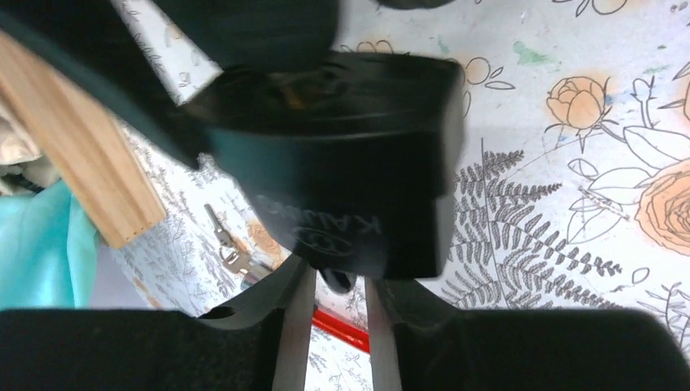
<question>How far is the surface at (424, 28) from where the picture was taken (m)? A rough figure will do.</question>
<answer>The depth is 0.13 meters.</answer>
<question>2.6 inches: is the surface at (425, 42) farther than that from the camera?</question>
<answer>yes</answer>
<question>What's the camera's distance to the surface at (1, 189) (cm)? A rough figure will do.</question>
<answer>The camera is 28 centimeters from the surface at (1, 189).</answer>
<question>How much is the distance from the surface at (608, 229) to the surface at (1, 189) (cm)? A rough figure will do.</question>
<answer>Just about 41 centimeters.</answer>
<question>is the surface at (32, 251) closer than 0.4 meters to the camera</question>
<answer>yes</answer>
